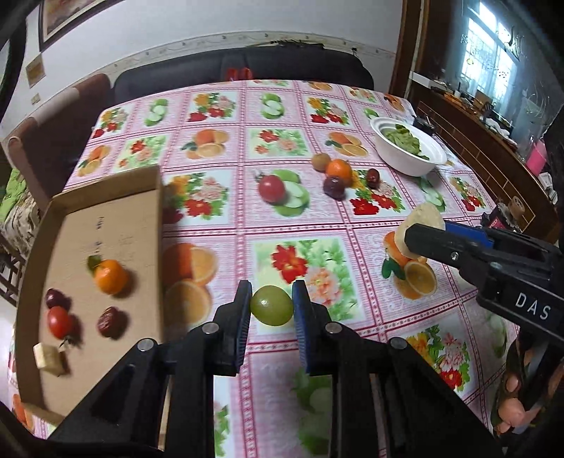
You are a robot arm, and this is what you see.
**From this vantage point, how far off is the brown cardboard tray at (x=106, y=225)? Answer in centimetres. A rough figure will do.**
22 centimetres.

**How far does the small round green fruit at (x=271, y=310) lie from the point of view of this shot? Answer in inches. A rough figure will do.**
4 inches.

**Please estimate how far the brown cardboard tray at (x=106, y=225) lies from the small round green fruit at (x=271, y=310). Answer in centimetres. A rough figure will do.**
24 centimetres.

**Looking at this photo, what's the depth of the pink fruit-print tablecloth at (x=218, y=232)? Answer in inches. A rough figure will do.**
9 inches.

